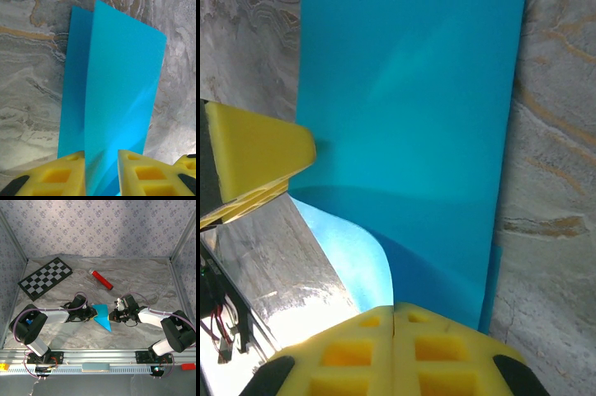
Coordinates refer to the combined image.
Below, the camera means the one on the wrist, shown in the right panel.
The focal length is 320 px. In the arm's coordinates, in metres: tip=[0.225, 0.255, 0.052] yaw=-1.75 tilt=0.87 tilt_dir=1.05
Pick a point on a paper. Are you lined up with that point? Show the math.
Paper: at (406, 107)
Where the gripper would land if it went straight down: (464, 283)
Error right in the picture: about -0.026 m
Error up in the picture: about 0.063 m
Picture right, in the arm's axes = (cos(yaw), sin(yaw)) = (cos(-1.75), sin(-1.75)) = (-0.178, -0.984)
Picture up, in the arm's axes = (-sin(yaw), cos(yaw)) = (0.984, -0.178)
Move = error right * picture right + error up * picture up = -0.026 * (-0.178, -0.984) + 0.063 * (0.984, -0.178) = (0.067, 0.014) m
Goal = tip + move = (0.225, 0.255) + (0.067, 0.014) = (0.292, 0.269) m
Distance to move = sqrt(0.067^2 + 0.014^2) = 0.068 m
Lined up (within 0.02 m)? 0.068 >= 0.02, so no
